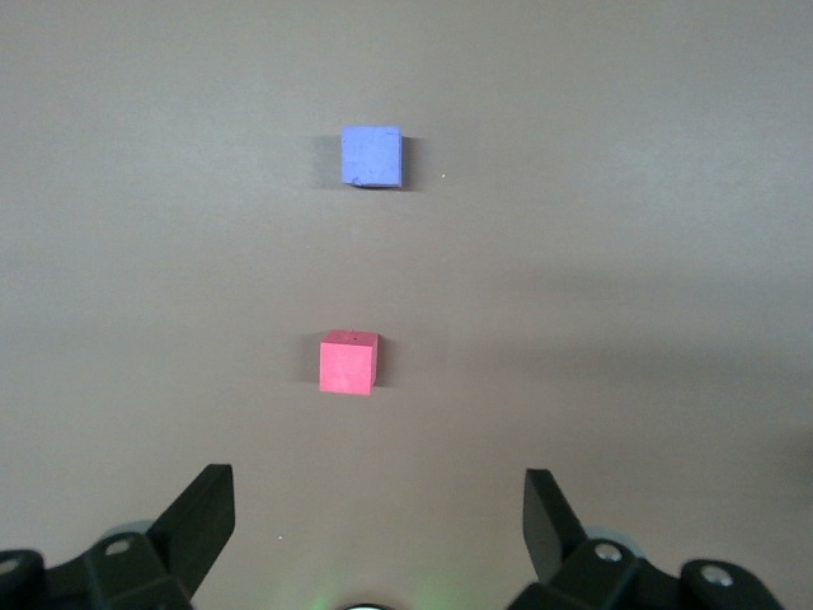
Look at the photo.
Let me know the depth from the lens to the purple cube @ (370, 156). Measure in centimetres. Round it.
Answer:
52cm
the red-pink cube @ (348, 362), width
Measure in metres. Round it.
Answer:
0.07m
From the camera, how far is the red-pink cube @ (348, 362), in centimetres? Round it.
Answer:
57cm
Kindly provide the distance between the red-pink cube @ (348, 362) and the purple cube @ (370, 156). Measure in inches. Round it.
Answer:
9in
